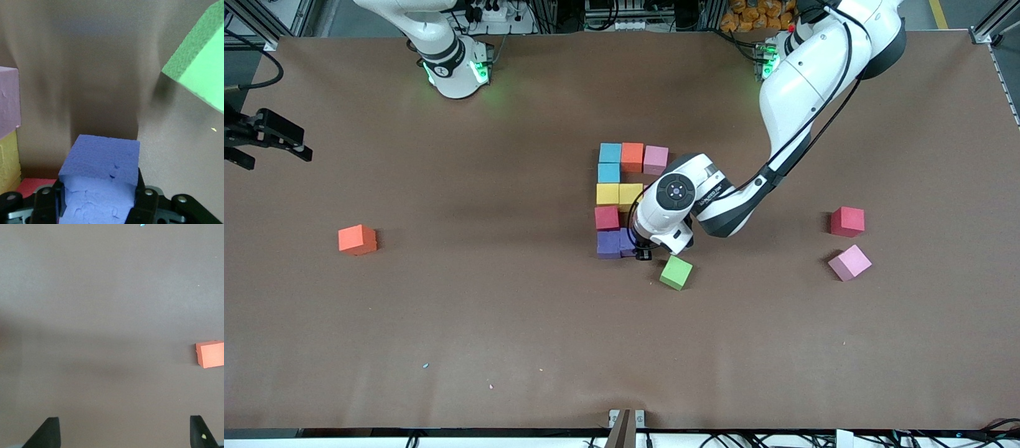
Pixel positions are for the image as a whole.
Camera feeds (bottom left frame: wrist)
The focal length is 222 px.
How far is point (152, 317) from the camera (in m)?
0.615
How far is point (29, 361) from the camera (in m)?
0.647
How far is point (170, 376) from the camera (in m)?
0.632
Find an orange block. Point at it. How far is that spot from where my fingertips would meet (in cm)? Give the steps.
Where the fingertips would meet: at (125, 419), depth ≈ 16.4 cm
Orange block: at (212, 354), depth ≈ 56.0 cm
Forward = object depth - fingertip depth = 56.0 - 16.4 = 39.6 cm
Right of the fingertips ≈ 19.3 cm
Down from the fingertips ≈ -2.1 cm
Distance = √(forward² + right² + down²) = √(39.6² + 19.3² + (-2.1)²) = 44.1 cm
